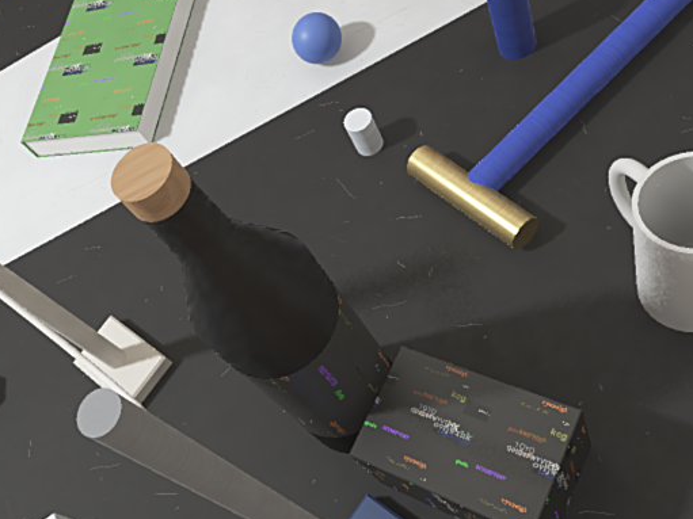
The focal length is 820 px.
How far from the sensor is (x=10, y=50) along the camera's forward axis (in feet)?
3.089

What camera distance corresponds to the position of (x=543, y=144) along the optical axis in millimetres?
633

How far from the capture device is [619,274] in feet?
1.897

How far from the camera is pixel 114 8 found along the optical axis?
2.832ft

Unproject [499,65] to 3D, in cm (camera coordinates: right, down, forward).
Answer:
(12.6, -16.1, 69.7)

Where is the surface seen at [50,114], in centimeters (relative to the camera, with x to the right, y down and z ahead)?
(-30.1, -14.8, 81.5)

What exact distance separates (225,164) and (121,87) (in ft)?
0.494

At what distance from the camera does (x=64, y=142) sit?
804mm

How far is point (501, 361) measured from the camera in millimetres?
574

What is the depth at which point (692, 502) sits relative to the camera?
1.634ft

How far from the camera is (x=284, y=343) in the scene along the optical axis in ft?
1.381

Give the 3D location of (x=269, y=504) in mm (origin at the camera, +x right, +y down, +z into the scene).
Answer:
(-33, 105, 350)

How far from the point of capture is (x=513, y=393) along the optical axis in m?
0.487
